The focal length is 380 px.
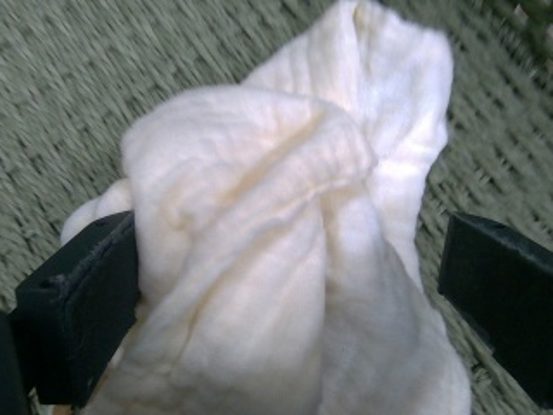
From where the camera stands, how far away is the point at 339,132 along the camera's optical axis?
0.098 meters

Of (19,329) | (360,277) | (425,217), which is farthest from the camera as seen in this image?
(425,217)

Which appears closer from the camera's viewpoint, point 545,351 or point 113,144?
point 545,351

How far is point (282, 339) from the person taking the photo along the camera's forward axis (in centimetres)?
8.3

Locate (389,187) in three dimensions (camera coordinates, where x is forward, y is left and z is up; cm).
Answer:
(10.6, -3.1, 0.6)

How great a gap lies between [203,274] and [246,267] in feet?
0.033

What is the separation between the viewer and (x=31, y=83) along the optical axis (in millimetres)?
147

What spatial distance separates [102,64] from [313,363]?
0.448 ft

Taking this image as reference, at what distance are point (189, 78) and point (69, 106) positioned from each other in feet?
0.161

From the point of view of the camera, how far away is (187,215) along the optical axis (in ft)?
0.301

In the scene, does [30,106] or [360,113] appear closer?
[360,113]

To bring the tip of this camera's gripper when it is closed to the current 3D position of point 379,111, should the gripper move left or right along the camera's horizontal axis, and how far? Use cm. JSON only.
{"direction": "right", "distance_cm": 2.5}

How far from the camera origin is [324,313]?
0.288 ft

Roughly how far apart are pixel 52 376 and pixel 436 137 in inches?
4.34

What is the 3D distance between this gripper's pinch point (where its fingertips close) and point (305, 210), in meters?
0.023

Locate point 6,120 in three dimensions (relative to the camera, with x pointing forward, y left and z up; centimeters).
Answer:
(14.5, 10.9, 3.5)

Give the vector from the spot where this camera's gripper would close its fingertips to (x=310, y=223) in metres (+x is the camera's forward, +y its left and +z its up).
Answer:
(-0.023, -0.004, 0.004)

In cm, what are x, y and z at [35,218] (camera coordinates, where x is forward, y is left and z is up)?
(13.7, 9.1, -0.4)

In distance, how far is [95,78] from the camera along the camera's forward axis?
0.480ft

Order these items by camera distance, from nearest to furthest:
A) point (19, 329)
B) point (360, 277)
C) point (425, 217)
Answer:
1. point (19, 329)
2. point (360, 277)
3. point (425, 217)

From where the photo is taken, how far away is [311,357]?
8.4 cm

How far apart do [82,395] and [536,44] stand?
171mm

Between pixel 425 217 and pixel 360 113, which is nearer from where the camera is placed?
pixel 360 113

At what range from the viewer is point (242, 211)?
0.090m

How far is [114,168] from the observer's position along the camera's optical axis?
14.0 cm

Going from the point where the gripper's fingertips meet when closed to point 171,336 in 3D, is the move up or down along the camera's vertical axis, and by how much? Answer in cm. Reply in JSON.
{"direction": "down", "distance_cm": 2.1}

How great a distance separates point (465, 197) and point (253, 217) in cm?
8.5
